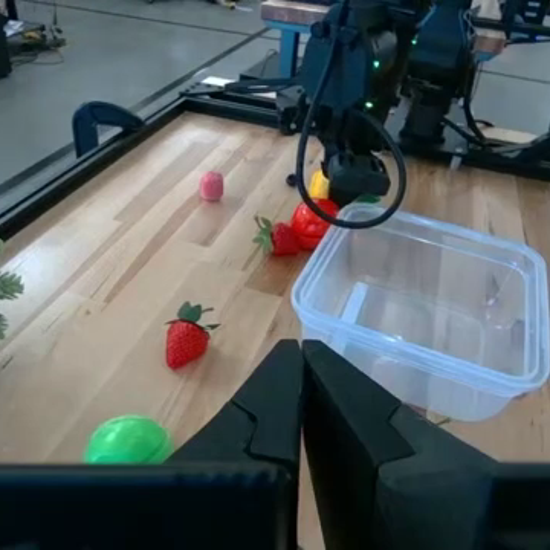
Input: To swap the places of the strawberry seen at <187, 342> and the red tomato seen at <306, 229>, which way in the image must the strawberry seen at <187, 342> move, left or right?
Output: Right
Input: Once the photo is flipped top to bottom, which side of the frame holds the strawberry seen at <187, 342>, left or right?
Output: Left
